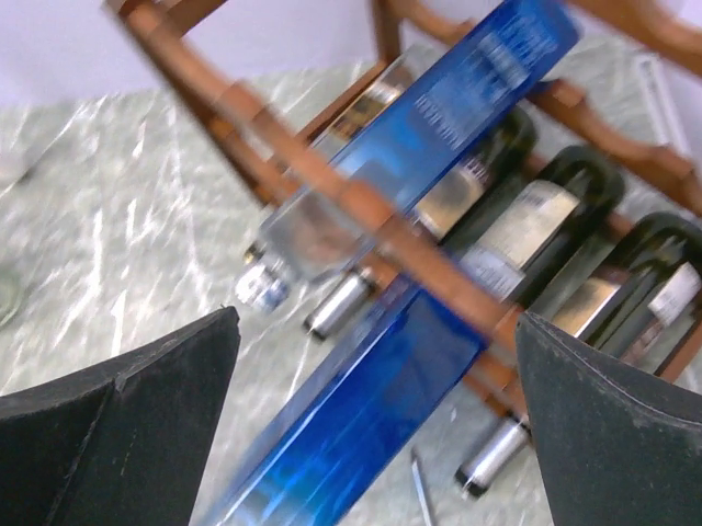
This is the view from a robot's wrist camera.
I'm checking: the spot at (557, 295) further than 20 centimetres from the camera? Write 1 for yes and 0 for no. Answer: 1
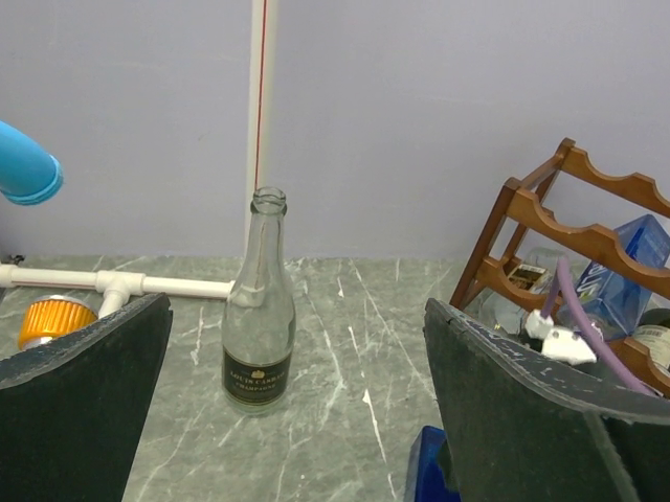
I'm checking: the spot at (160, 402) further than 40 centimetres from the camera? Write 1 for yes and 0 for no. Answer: 1
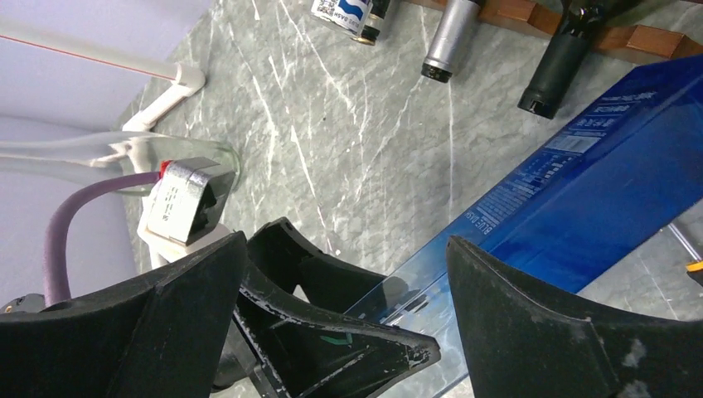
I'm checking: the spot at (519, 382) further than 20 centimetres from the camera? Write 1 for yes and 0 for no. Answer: 0
